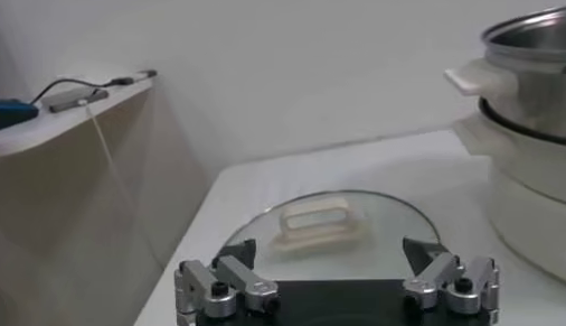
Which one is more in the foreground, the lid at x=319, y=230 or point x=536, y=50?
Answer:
point x=536, y=50
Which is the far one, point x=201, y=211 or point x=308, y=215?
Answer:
point x=201, y=211
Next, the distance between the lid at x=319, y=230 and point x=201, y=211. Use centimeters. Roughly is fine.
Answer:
27 centimetres
